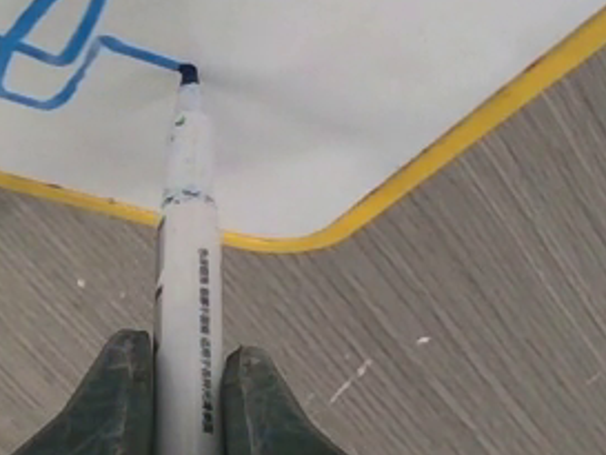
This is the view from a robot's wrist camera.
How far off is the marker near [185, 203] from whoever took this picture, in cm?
15.0 centimeters
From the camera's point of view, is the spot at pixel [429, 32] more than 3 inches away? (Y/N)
Y
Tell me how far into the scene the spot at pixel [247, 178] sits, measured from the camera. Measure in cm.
21.2 centimeters
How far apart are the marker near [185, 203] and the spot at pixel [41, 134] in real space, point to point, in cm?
5.9 centimeters
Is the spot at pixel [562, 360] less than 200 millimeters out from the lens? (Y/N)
N
